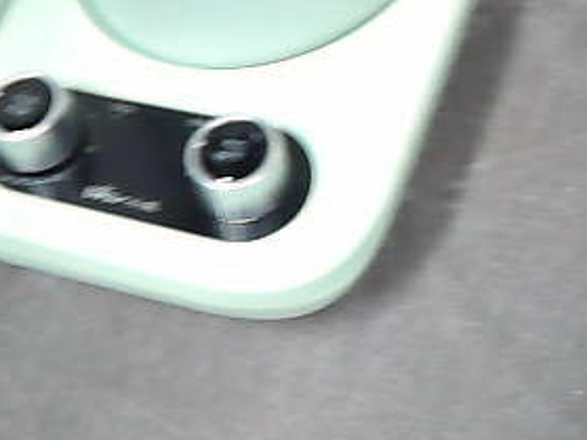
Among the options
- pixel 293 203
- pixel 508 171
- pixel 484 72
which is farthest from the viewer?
pixel 484 72

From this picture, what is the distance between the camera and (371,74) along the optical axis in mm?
364

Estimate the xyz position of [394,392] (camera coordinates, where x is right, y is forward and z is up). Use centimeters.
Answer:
(3.7, 35.1, -6.4)

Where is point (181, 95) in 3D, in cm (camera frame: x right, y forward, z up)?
(-4.3, 37.1, 4.8)

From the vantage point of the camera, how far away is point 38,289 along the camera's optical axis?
395mm

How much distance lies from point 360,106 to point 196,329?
0.11 m

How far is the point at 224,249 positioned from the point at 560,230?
136mm

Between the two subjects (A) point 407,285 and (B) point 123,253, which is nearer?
(B) point 123,253

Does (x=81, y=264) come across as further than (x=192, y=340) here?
No

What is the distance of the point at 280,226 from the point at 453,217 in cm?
9.0

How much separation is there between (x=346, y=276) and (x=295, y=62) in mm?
90

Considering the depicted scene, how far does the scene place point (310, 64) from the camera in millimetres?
371

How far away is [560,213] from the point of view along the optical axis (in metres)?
0.39

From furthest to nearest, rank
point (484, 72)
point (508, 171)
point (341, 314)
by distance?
1. point (484, 72)
2. point (508, 171)
3. point (341, 314)

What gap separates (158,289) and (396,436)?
3.98 inches

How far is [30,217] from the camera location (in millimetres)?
347

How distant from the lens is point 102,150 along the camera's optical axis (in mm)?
358

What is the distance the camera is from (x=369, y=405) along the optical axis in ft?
1.15

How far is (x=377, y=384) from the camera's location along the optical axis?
354 millimetres

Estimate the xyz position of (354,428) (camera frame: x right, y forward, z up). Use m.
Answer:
(0.023, 0.345, -0.076)

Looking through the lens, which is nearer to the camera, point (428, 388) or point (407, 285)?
point (428, 388)

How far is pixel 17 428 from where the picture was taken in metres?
0.36

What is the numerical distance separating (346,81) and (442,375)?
0.377ft
